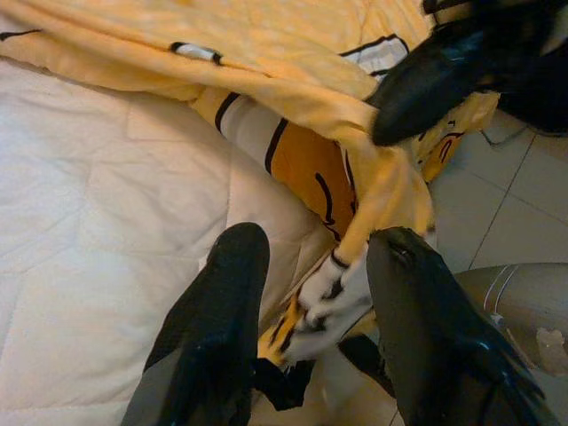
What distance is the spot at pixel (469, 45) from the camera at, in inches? Estimated at 6.6 in.
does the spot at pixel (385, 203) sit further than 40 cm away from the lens No.
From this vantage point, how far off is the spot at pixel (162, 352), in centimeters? The depth is 6.3 cm.
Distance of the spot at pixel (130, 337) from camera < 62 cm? Yes.
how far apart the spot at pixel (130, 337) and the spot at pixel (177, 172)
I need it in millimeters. Somewhere around 138 mm.
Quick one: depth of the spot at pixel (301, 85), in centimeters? 18.5 cm.
